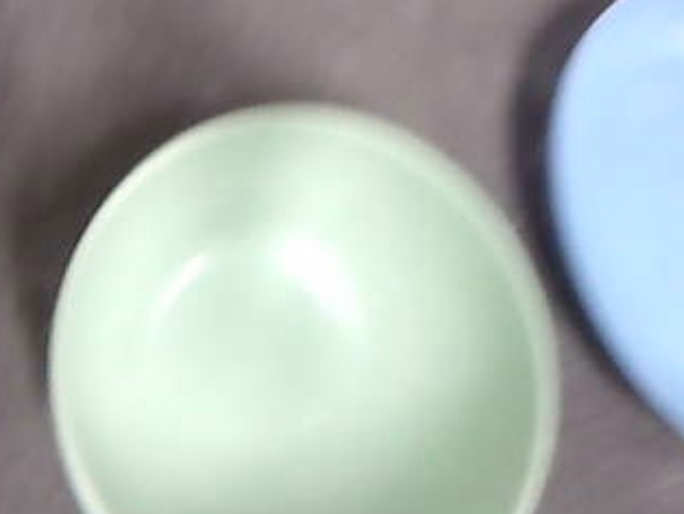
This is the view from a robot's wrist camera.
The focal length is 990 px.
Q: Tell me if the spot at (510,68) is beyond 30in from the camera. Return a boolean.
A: false
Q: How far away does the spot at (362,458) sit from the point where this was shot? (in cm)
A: The camera is 29.9cm from the spot at (362,458).
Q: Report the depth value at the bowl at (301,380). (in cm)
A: Its depth is about 30.7cm.
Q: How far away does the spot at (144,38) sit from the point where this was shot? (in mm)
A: It's roughly 316mm from the lens.
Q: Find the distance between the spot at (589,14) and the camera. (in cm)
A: Estimated at 39.7cm.
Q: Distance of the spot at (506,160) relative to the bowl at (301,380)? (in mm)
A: Best guess: 117mm.
